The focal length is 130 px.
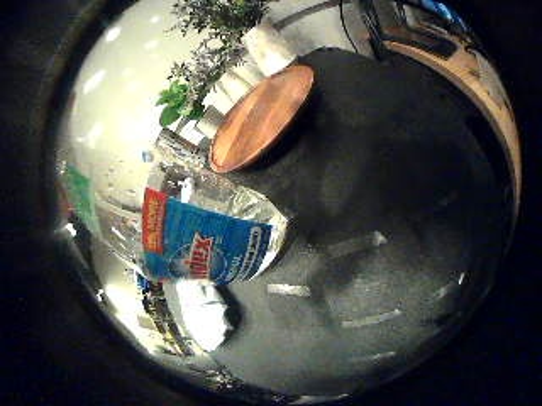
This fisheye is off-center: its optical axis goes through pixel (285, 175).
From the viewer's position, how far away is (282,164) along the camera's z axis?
0.568ft

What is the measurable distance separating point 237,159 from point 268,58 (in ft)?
0.832

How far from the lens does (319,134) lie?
15.9 centimetres

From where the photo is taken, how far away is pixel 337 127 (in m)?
0.147

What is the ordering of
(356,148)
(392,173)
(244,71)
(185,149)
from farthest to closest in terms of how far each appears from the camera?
(244,71)
(185,149)
(356,148)
(392,173)

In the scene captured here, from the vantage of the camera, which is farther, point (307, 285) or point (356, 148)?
point (356, 148)

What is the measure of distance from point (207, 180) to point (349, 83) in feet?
0.762

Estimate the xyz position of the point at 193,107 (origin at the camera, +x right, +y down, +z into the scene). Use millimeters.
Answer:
(-242, -164, 252)

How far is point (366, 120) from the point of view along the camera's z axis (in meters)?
0.128

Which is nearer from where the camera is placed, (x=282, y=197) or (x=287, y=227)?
(x=287, y=227)

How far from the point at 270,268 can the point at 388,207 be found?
135 mm

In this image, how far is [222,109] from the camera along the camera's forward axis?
1.616 ft

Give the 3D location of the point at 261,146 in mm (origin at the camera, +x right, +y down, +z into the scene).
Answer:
(-31, -29, 144)

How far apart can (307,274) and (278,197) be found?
0.092 meters

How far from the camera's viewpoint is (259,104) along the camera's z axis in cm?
21.9

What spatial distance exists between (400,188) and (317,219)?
0.081m

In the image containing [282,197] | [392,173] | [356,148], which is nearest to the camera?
[392,173]

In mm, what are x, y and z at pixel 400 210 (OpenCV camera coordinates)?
(91, 32, 78)

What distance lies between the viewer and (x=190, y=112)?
249 mm

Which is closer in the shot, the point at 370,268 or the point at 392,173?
the point at 370,268

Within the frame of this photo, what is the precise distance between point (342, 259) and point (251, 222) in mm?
82

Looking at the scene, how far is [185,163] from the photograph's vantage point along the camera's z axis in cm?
6.2

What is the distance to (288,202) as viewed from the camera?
14.3 cm
